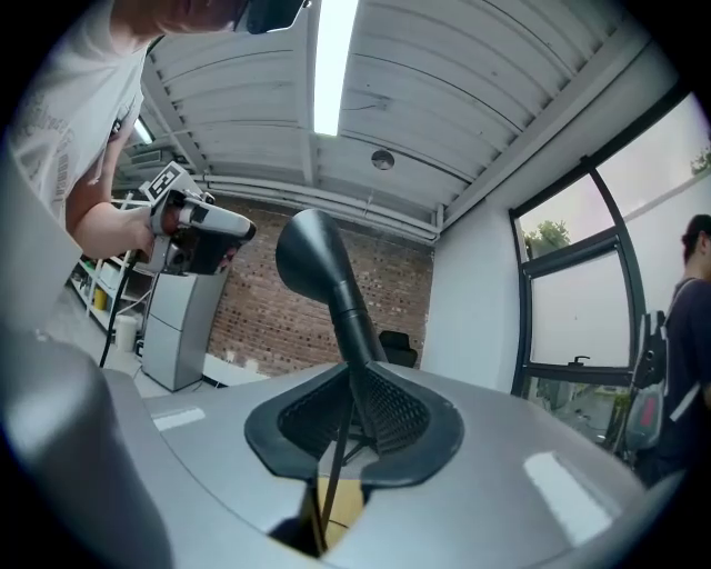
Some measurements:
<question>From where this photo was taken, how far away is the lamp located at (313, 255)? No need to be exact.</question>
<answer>About 0.2m</answer>
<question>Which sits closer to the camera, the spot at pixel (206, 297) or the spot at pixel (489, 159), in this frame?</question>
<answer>The spot at pixel (489, 159)</answer>
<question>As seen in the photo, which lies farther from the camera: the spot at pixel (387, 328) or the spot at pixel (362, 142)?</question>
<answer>The spot at pixel (387, 328)</answer>
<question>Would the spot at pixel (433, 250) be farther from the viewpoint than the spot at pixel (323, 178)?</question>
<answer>Yep</answer>
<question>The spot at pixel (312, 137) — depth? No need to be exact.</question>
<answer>About 1.3m</answer>
